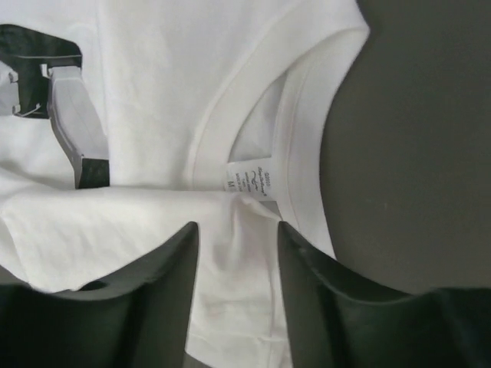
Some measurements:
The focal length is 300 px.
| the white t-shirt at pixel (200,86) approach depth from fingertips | 3.5 inches |
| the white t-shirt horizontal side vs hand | left |
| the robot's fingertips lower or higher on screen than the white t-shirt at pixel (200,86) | lower |
